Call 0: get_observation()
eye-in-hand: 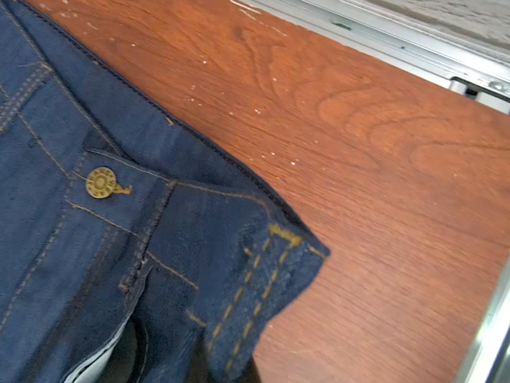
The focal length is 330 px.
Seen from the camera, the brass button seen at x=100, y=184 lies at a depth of 21.5 cm.
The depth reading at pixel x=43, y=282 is 21.4 cm.
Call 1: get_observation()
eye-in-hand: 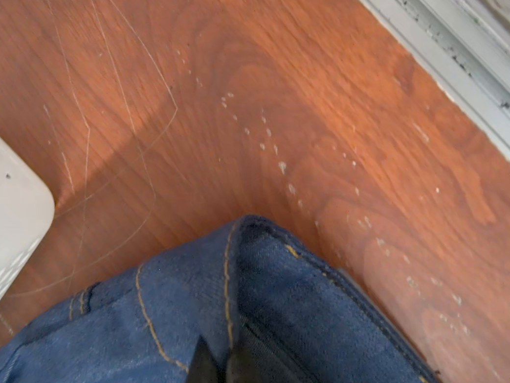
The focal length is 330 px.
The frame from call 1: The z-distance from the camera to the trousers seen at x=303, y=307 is 15.7 cm.
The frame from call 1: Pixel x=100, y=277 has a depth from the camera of 17.8 cm.
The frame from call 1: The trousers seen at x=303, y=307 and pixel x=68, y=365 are 11.7 cm apart.
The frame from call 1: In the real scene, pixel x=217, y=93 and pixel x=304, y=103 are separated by 4.2 cm, point to point.
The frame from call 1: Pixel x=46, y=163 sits 17.2 cm from the camera.
